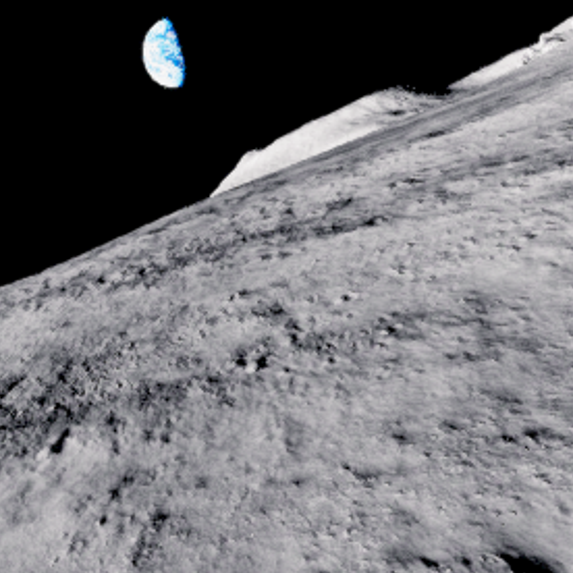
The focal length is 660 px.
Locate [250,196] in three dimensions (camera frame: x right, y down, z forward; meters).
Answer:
(-3.11, -8.21, 65.00)

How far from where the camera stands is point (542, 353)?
1233cm

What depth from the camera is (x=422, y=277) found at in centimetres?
1871

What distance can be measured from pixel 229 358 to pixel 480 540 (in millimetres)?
11213

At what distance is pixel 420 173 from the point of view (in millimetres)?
32924

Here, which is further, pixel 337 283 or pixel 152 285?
pixel 152 285

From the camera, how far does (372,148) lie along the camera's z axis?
6076 centimetres

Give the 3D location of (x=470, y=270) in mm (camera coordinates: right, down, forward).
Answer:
(5012, -365, 17675)

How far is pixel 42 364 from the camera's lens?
27.0 m

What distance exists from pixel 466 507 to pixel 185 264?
28.6m

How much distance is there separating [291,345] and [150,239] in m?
45.7

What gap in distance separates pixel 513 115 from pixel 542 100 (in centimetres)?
182

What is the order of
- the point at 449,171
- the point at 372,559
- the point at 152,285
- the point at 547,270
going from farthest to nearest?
the point at 152,285, the point at 449,171, the point at 547,270, the point at 372,559

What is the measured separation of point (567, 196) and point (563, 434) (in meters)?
12.0

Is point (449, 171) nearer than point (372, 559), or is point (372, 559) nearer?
point (372, 559)

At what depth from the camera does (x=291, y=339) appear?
719 inches

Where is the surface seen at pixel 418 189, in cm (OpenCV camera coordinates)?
(589, -410, 2929)

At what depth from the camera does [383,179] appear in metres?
36.2

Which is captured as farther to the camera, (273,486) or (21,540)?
(21,540)

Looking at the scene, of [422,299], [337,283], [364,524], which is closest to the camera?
[364,524]

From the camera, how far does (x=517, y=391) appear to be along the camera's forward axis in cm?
1150

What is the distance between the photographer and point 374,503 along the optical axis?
10.2 m

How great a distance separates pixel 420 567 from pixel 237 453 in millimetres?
5639
